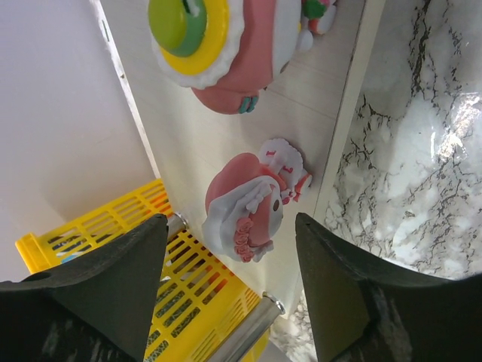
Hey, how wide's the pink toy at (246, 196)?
Probably around 1.5 inches.

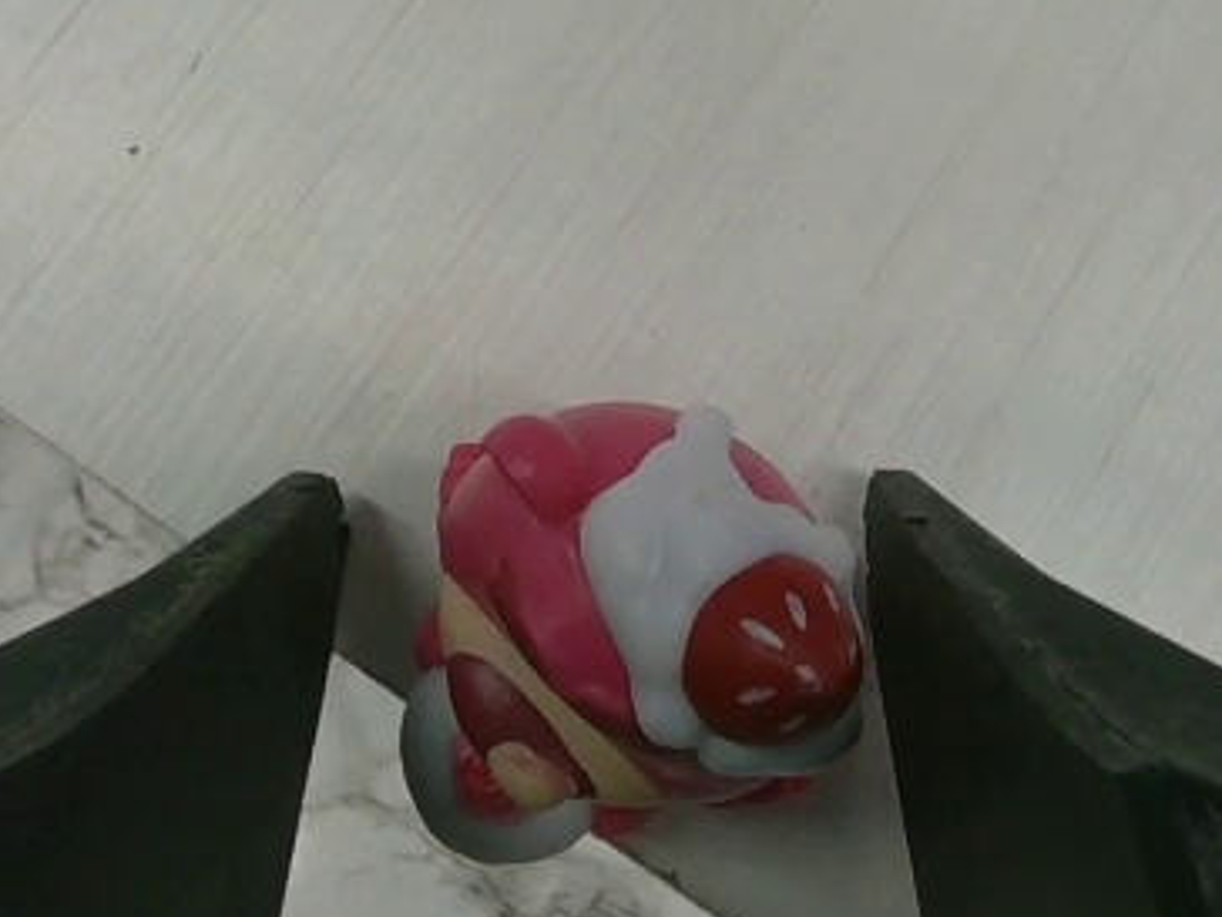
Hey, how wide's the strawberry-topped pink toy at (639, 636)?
Probably around 1.4 inches.

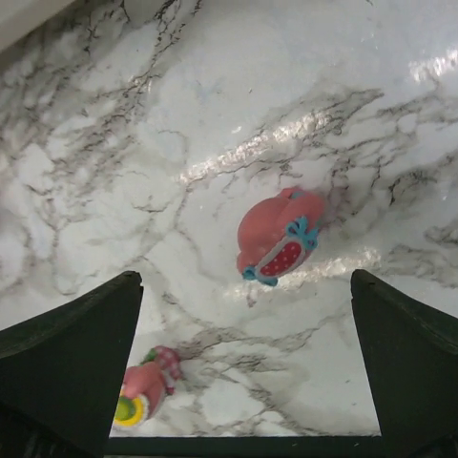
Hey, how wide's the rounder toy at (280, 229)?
Probably around 1.6 inches.

